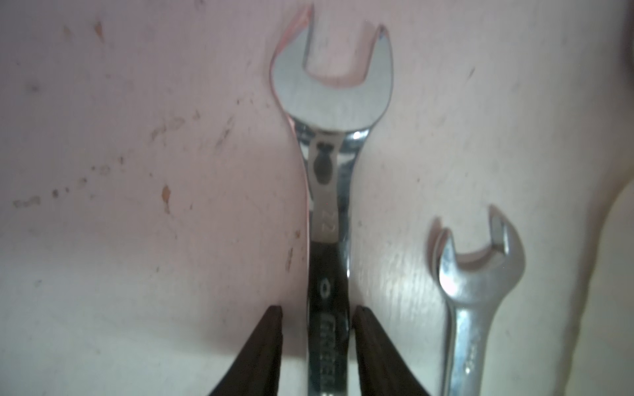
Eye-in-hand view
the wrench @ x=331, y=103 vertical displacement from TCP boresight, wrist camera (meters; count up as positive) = +0.079
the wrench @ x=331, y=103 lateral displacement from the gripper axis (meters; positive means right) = +0.005
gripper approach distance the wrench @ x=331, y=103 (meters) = 0.025
